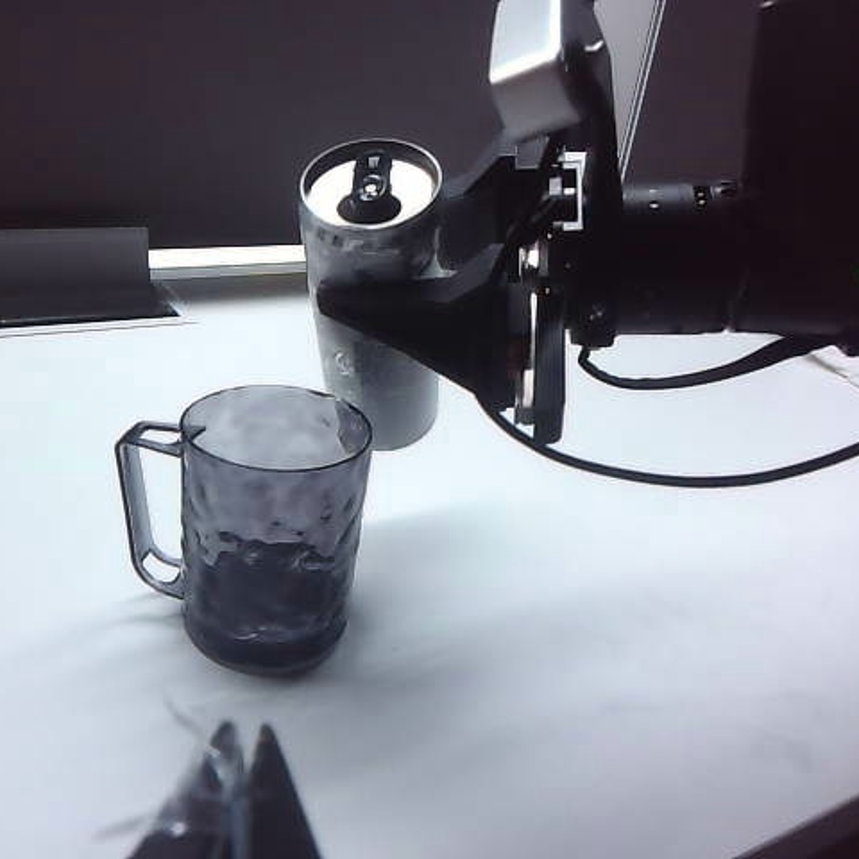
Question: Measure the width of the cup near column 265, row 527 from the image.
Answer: About 102 mm

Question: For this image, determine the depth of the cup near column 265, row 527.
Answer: About 300 mm

